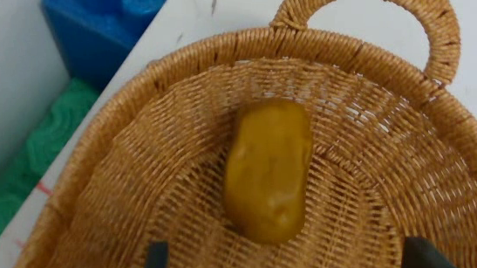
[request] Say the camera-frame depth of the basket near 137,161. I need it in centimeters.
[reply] That's 34.8 centimeters.
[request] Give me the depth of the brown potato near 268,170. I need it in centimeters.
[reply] It's about 31.6 centimeters away.
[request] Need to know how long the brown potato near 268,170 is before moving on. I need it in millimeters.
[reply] It's about 92 millimeters long.
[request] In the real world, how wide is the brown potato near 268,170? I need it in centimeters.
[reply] roughly 4.9 centimeters
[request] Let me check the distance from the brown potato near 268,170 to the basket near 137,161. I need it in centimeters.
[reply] The distance is about 8.8 centimeters.
